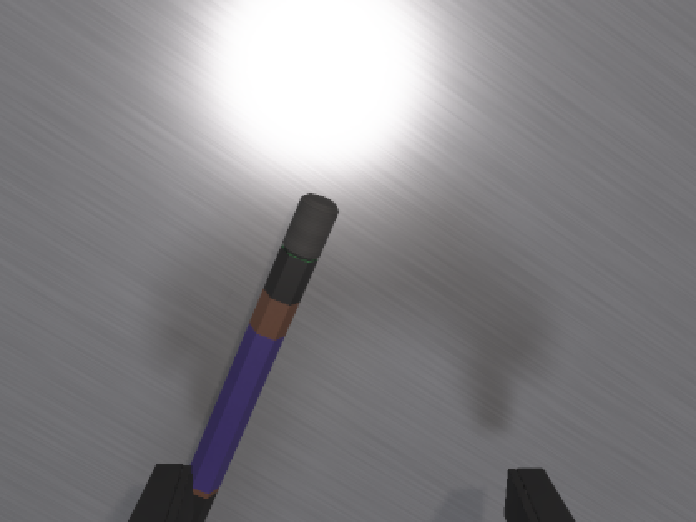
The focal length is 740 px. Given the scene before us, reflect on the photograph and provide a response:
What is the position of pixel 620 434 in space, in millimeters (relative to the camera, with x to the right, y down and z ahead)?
(66, 42, 187)

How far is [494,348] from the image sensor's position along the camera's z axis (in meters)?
0.18

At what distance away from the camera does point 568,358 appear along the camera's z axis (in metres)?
0.18

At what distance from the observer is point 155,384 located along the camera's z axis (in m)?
0.18

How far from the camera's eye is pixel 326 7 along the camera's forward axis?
15.1cm

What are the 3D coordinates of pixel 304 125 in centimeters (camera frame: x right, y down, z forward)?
(-0.9, -2.9, 15.9)

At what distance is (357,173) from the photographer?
0.536 feet

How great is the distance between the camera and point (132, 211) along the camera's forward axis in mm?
166

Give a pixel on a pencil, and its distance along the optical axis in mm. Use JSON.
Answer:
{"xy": [256, 354], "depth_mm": 169}

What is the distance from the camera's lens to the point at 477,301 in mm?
174

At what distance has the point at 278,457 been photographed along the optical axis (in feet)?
0.62
